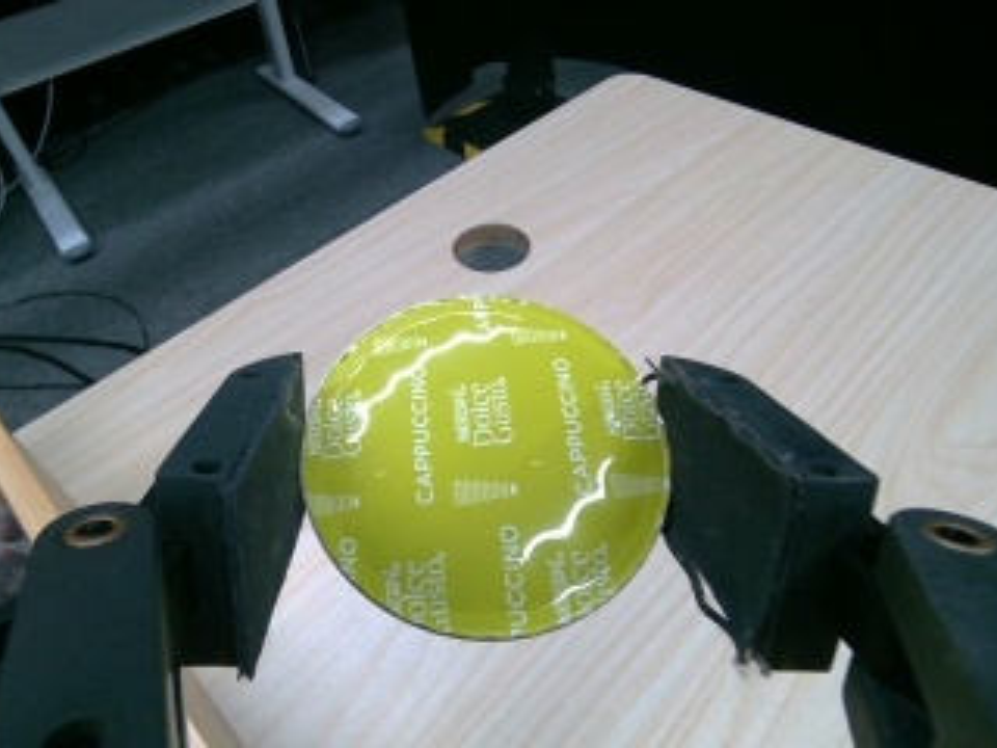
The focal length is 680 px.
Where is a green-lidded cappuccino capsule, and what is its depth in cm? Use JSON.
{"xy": [490, 484], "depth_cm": 8.1}
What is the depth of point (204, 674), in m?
0.276
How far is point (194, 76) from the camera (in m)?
2.205
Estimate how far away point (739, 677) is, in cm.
25.4
